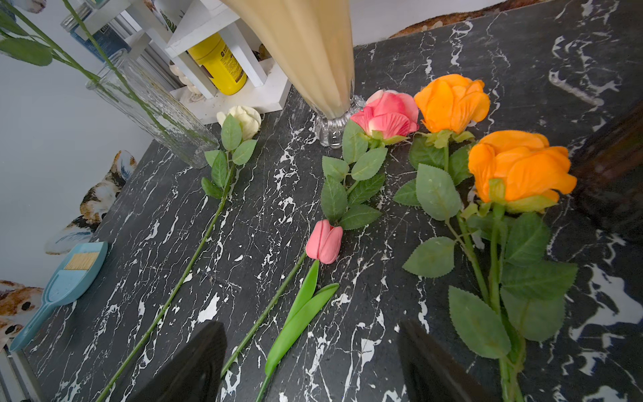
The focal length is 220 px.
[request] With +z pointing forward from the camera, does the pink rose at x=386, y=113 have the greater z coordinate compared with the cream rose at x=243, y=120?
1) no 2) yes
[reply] 1
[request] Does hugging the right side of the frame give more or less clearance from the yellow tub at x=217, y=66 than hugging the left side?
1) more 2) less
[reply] 1
